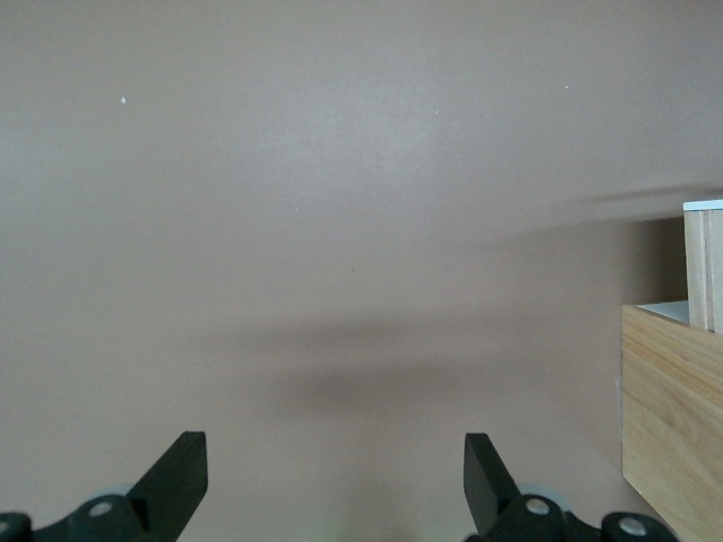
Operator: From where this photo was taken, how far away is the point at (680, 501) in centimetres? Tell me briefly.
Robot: From where the picture was taken, the point at (680, 501) is about 50.2 cm away.
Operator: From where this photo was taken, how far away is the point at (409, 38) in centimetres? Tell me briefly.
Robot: From where the picture was taken, the point at (409, 38) is about 54.6 cm away.
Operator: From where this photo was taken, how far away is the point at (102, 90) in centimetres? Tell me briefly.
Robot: From where the picture was taken, the point at (102, 90) is about 56.1 cm away.
